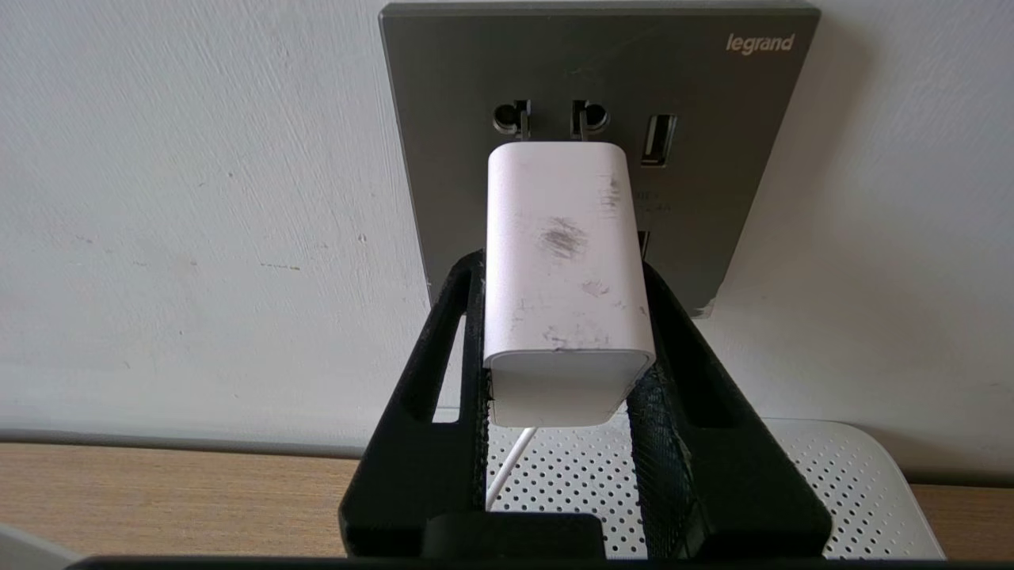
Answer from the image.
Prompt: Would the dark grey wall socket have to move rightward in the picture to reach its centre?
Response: no

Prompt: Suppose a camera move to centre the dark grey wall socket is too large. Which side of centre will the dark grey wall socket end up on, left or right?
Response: left

